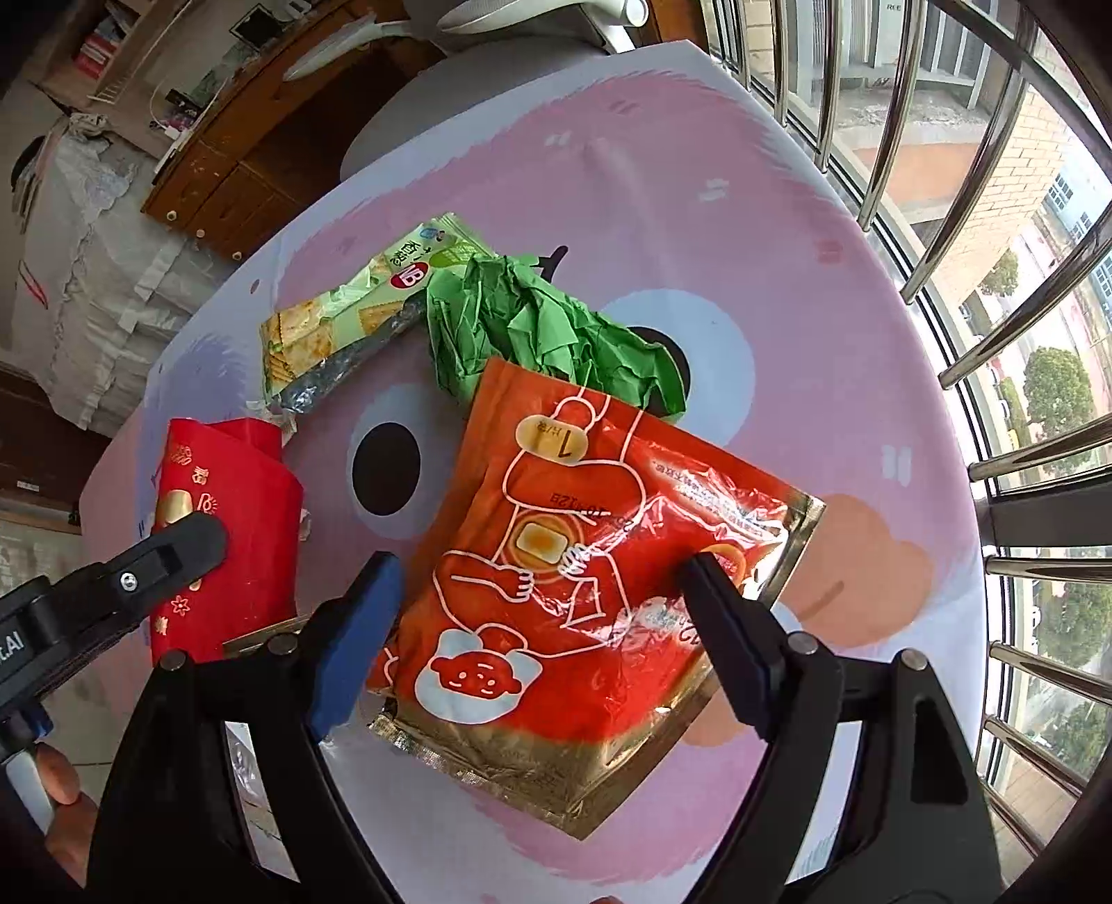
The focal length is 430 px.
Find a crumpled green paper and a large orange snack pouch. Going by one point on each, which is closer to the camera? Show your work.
Crumpled green paper: at (543, 327), depth ≈ 13.1 cm
Large orange snack pouch: at (591, 557), depth ≈ 11.1 cm
Compare the depths: 11.1 < 13.1
Closer: large orange snack pouch
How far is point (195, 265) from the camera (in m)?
1.020
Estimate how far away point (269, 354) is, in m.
0.167
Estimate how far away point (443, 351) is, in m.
0.143
